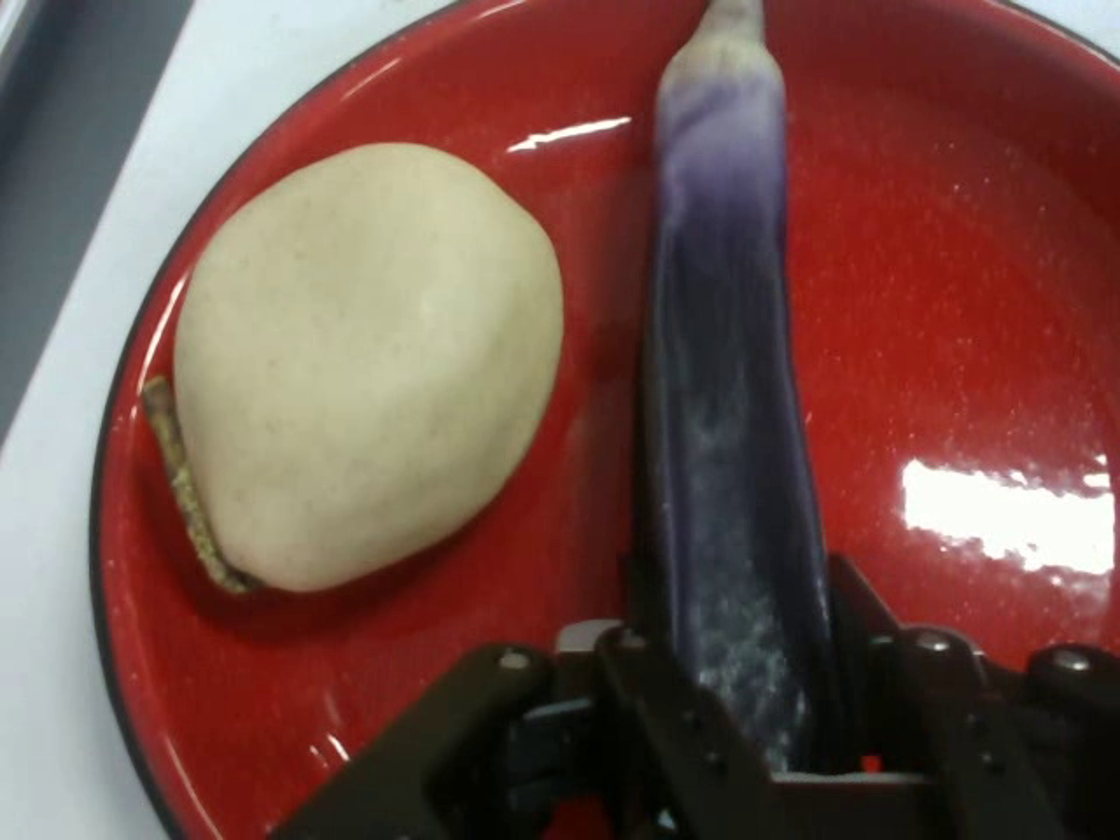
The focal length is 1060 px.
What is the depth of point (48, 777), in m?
0.224
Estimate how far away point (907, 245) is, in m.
0.248
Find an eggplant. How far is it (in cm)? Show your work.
Location: (728, 422)
Opposite edges: (643, 394), (792, 381)
Apparent span = √((792 − 643)² + (394 − 381)²) = 150 px
Real span ≈ 2.8 cm
Depth = focal length × real span / apparent span = 1060 × 2.8 / 150 = 19.8 cm
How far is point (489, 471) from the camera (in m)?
0.207
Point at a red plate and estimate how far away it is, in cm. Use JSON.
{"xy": [979, 314], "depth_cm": 24.0}
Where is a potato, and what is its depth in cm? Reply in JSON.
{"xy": [359, 361], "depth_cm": 18.3}
